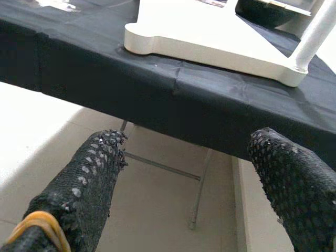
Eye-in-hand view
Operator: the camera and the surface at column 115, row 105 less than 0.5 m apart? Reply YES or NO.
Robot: YES.
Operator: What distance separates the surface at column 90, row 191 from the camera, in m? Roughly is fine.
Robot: 0.06 m.
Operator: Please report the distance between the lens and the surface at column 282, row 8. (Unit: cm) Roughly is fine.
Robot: 89 cm.
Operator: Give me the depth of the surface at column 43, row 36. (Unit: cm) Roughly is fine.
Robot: 35 cm.
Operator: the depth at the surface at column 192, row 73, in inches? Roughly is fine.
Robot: 14 in.
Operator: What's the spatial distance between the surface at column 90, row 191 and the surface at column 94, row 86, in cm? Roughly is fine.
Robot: 33 cm.
